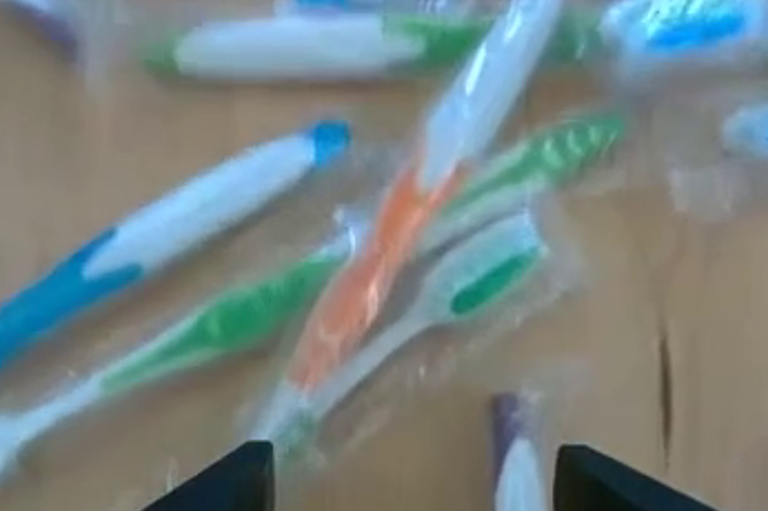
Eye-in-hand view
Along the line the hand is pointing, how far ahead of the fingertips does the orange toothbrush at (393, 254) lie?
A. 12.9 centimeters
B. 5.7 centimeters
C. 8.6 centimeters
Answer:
B
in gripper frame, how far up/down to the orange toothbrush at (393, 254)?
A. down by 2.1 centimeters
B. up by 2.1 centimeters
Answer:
B
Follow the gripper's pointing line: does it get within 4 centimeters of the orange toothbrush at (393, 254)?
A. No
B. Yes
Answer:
B
